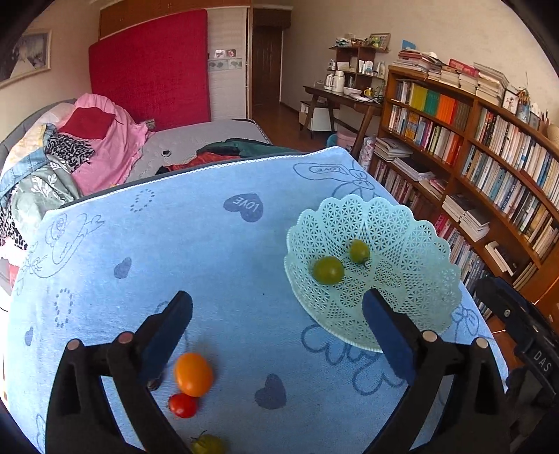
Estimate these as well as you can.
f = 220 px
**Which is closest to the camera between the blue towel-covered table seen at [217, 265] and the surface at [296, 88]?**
The blue towel-covered table seen at [217, 265].

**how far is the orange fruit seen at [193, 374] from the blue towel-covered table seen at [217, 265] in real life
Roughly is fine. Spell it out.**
Six inches.

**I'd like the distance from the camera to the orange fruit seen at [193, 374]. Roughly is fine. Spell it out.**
Six inches.

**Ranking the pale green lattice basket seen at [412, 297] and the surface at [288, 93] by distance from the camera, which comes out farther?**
The surface at [288, 93].

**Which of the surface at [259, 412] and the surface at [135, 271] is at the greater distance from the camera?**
The surface at [135, 271].

